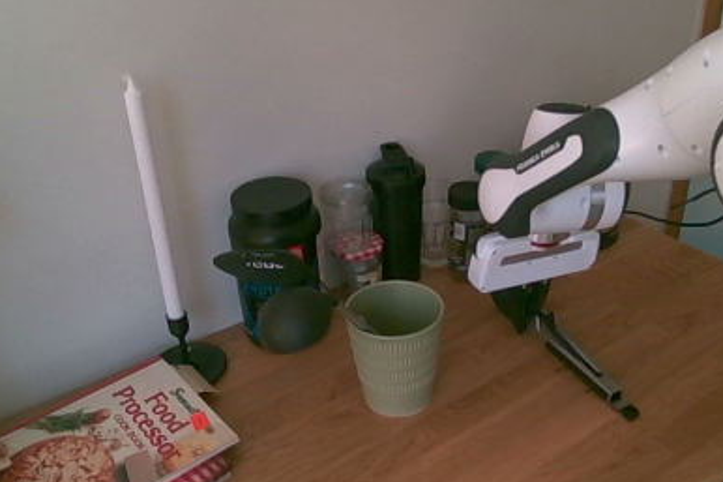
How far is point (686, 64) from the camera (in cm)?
61.1
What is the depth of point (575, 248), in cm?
104.7
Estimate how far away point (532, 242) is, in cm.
100.3
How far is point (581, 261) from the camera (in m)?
1.06
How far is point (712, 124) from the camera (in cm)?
59.5
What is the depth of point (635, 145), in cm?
67.3
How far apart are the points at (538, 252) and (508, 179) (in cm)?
22.2
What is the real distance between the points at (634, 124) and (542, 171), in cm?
12.1
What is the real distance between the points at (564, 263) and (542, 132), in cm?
21.8
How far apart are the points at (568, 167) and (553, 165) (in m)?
0.03
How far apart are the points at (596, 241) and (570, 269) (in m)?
0.05
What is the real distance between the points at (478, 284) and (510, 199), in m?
0.20
